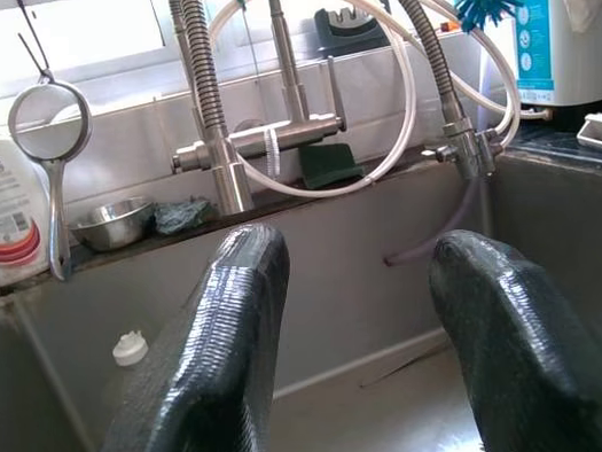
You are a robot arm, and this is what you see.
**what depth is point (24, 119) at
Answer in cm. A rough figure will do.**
about 47 cm

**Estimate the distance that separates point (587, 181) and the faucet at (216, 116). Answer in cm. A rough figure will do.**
about 33 cm

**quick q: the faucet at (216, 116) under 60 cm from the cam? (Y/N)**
Y

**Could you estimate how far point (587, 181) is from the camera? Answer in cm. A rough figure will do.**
about 39 cm

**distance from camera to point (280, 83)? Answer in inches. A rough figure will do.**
about 20 in

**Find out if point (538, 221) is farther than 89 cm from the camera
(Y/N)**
N

